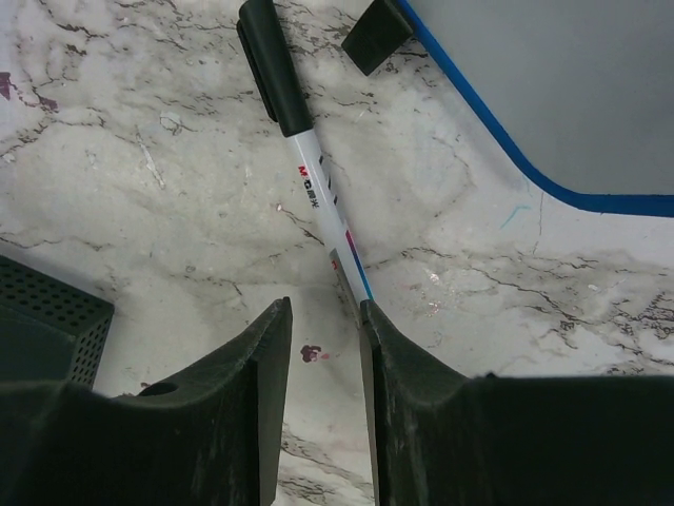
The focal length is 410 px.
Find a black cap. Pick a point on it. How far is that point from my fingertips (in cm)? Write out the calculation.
Where the fingertips would meet: at (324, 310), depth ≈ 14.9 cm
Black cap: at (258, 26), depth ≈ 12.6 cm
Forward = object depth − fingertip depth = 12.6 − 14.9 = -2.3 cm
Right of the fingertips ≈ -1.9 cm
Down from the fingertips ≈ -9.0 cm
Distance = √(forward² + right² + down²) = √((-2.3)² + (-1.9)² + (-9.0)²) = 9.5 cm
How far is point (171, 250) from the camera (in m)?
0.164
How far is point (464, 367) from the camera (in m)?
0.173
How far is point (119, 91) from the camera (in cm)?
14.4
